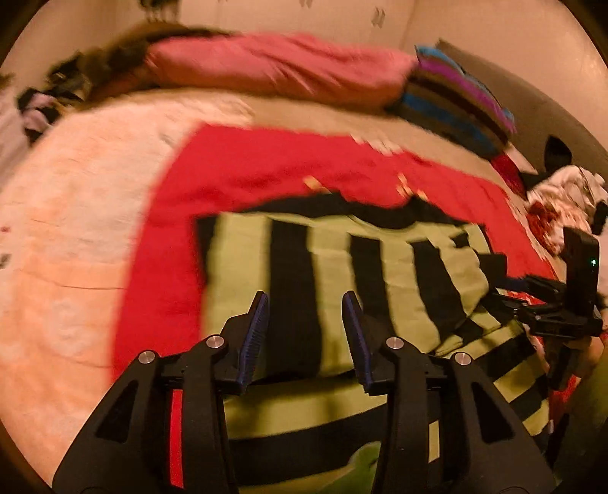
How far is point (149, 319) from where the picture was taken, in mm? It's 161 mm away.
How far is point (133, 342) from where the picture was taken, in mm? It's 144 mm away.
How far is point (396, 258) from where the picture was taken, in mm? It's 243 mm away.
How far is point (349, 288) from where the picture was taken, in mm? It's 210 mm away.
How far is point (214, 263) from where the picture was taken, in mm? It's 183 mm away.
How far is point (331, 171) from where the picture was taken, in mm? It's 334 mm away.
